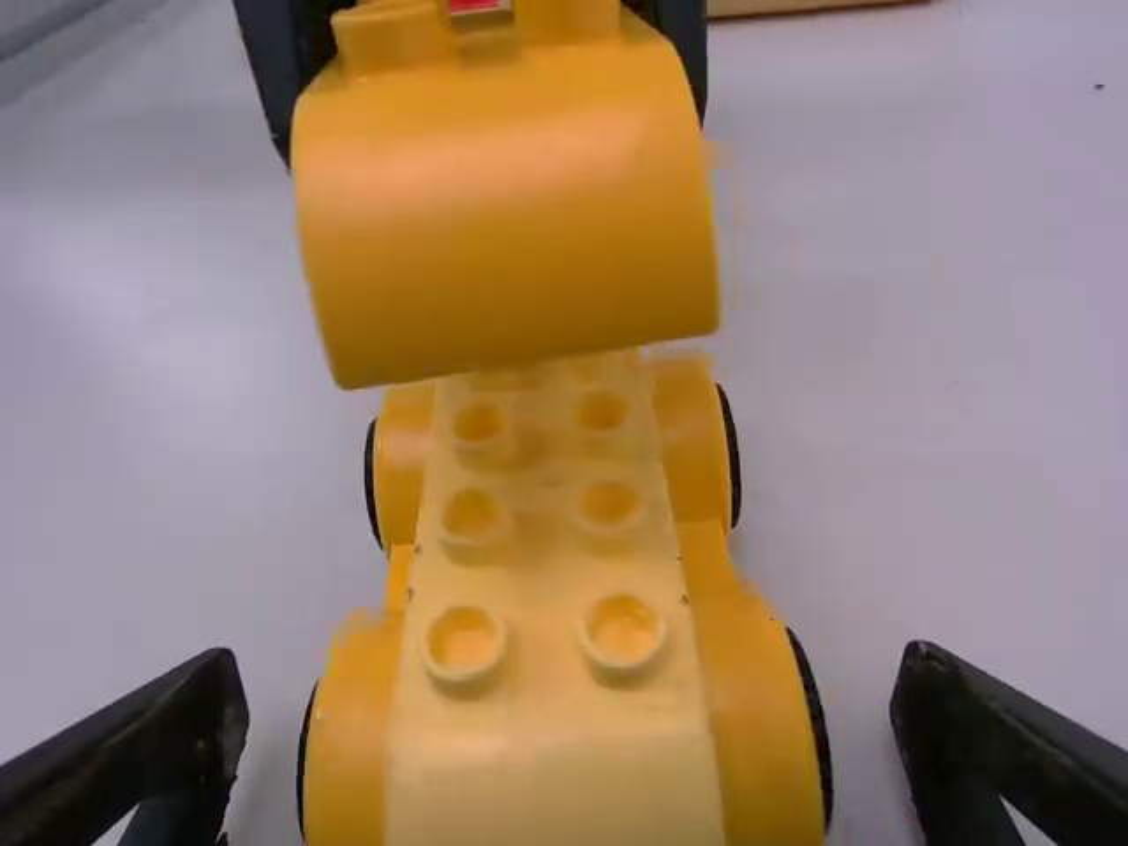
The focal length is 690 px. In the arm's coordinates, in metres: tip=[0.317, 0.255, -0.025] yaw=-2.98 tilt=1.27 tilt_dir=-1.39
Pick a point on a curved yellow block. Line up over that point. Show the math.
Curved yellow block: at (503, 212)
Where the gripper would land: (571, 684)
Gap right in the picture ≈ 0.000 m
Gap up in the picture ≈ 0.005 m
Picture right, in the arm's axes = (cos(yaw), sin(yaw)) = (cos(-2.98), sin(-2.98)) = (-0.987, -0.161)
Picture up, in the arm's axes = (-sin(yaw), cos(yaw)) = (0.161, -0.987)
Move = gap right × picture right + gap up × picture up = 0.000 × (-0.987, -0.161) + 0.005 × (0.161, -0.987) = (0.001, -0.005) m
New position = tip + move = (0.317, 0.255) + (0.001, -0.005) = (0.318, 0.250) m
Distance to move = √(0.001² + (-0.005)²) = 0.005 m
Already lined up (within 0.02 m)? 0.005 < 0.02, so yes
